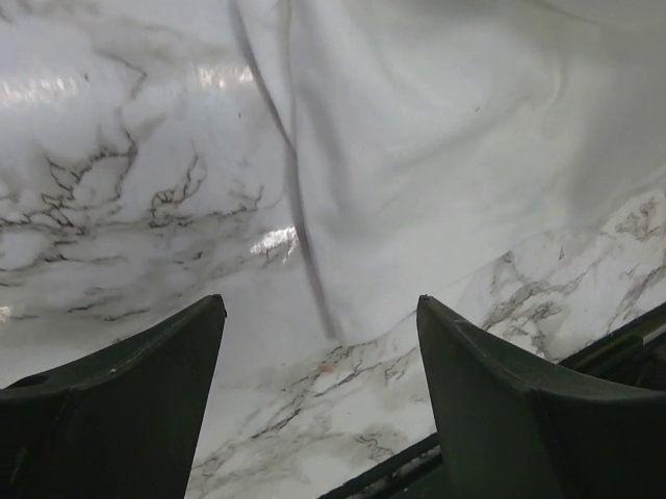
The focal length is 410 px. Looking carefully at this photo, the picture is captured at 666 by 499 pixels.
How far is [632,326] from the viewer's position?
0.433m

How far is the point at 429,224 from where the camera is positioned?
0.246 meters

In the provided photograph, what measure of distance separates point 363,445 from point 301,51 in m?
0.235

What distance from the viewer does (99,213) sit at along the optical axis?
157mm

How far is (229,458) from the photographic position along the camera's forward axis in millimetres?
215

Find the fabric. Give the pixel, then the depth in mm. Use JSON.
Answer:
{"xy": [437, 136], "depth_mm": 232}

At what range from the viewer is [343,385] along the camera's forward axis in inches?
9.59

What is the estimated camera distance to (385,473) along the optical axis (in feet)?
0.937

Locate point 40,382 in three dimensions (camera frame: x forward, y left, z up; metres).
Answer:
(0.073, 0.054, -0.023)

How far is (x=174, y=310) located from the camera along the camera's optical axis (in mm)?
181

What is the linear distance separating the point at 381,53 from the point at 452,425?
164 mm

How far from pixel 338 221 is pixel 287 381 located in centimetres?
9.1

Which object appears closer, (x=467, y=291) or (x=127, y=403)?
(x=127, y=403)

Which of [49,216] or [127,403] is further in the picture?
[49,216]

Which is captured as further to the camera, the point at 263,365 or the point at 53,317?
the point at 263,365

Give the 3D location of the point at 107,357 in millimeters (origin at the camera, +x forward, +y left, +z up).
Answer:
(89, 50, -23)

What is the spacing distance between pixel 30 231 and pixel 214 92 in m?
0.088

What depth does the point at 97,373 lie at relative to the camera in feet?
0.258
